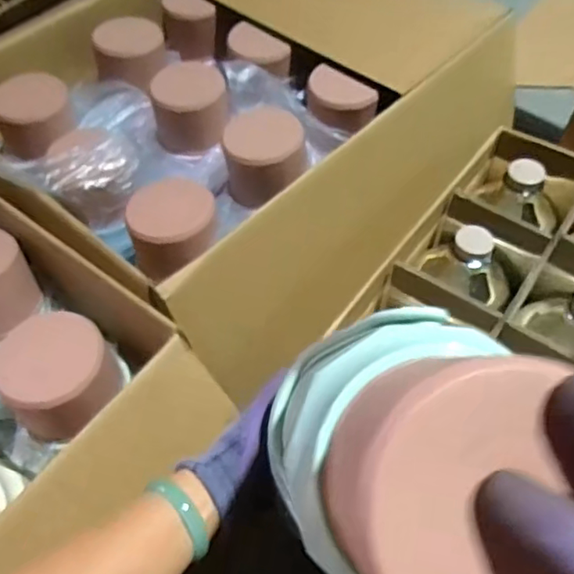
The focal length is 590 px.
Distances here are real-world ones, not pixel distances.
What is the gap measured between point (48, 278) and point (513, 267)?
0.592m

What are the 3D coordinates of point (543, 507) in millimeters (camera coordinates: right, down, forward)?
(76, 65, 174)

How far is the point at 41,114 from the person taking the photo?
815 mm

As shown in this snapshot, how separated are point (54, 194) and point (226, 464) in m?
0.393

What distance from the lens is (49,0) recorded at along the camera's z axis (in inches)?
41.64

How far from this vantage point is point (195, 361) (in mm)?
581

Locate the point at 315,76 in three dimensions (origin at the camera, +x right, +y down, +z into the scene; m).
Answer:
(0.039, -0.291, 0.813)

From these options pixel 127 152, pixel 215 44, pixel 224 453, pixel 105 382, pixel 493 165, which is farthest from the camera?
pixel 215 44

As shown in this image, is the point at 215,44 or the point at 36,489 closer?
the point at 36,489

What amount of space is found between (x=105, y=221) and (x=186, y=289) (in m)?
0.193

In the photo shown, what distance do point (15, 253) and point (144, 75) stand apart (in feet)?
1.337

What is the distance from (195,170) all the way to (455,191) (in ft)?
1.168

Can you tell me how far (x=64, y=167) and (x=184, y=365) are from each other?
0.295 metres

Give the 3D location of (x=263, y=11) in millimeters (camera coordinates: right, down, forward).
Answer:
(-41, -479, 1024)

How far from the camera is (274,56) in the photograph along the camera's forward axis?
2.876 ft

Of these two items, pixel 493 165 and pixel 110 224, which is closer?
pixel 110 224

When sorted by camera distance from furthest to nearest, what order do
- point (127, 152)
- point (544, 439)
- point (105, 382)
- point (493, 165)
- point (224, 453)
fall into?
point (493, 165) > point (127, 152) > point (105, 382) > point (224, 453) > point (544, 439)

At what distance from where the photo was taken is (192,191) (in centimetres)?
68.4

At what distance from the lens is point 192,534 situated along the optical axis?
0.436 metres

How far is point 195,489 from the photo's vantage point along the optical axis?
451 mm

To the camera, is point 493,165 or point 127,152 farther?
point 493,165

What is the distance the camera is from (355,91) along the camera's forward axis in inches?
31.45

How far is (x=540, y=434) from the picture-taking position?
0.630 feet
